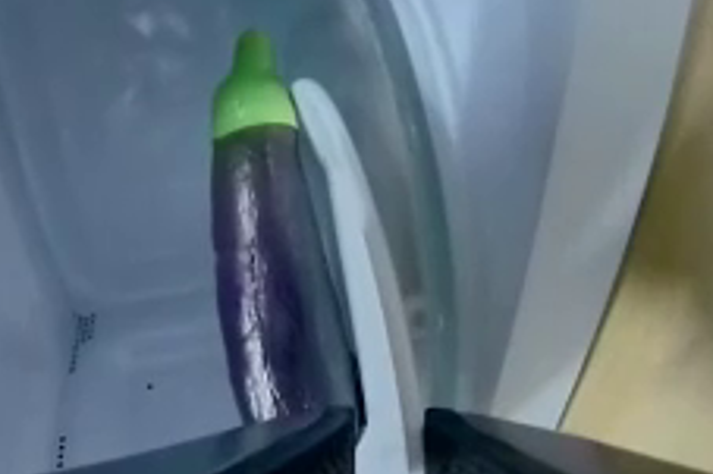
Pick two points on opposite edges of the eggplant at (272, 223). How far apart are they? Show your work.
Physical size ≈ 3.1 cm
Endpoints: (216, 234), (315, 216)
Size in pixels = √((315 − 216)² + (234 − 216)²) = 101 px
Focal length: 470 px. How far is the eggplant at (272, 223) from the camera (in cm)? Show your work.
Distance from the camera = focal length × physical size ÷ size in pixels = 470 × 3.1 ÷ 101 = 14.4 cm
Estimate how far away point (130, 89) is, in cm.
26.1
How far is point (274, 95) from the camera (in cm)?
14.8
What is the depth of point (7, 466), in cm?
19.0
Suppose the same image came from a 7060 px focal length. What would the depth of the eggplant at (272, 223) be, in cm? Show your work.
Distance from the camera = focal length × physical size ÷ size in pixels = 7060 × 3.1 ÷ 101 = 216.7 cm
